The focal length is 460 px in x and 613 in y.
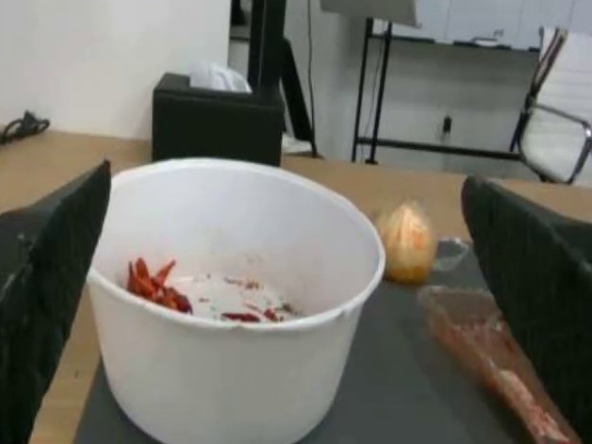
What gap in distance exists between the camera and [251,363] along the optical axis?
26.2 centimetres

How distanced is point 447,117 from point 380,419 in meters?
3.147

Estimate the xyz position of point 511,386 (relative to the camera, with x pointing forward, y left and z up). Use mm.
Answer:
(379, -167, -96)

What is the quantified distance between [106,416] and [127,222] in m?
0.128

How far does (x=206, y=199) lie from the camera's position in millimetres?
442

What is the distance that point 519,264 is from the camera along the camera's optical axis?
10.5cm

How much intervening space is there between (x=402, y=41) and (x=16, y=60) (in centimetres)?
252.2

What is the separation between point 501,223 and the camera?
111 mm

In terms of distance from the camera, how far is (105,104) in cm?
77.4

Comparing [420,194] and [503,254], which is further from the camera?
[420,194]

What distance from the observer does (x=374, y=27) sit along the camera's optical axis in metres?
2.852

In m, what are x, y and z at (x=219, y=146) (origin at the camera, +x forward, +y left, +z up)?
(0.695, 0.119, 0.088)

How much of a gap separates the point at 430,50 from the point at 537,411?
117.92 inches

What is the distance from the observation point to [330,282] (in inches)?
16.01

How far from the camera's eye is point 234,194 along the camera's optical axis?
0.448m

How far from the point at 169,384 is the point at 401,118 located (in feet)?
10.263

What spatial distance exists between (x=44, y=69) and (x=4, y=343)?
2.629 feet

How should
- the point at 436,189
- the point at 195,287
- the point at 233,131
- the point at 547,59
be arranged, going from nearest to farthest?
the point at 195,287 < the point at 233,131 < the point at 436,189 < the point at 547,59

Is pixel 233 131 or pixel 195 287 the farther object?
pixel 233 131

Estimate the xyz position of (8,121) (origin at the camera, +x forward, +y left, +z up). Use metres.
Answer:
(0.757, 0.511, 0.134)

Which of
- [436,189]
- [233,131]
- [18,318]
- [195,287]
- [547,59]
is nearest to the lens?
[18,318]

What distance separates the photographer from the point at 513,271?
10.8 centimetres

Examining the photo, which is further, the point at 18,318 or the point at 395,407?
the point at 395,407
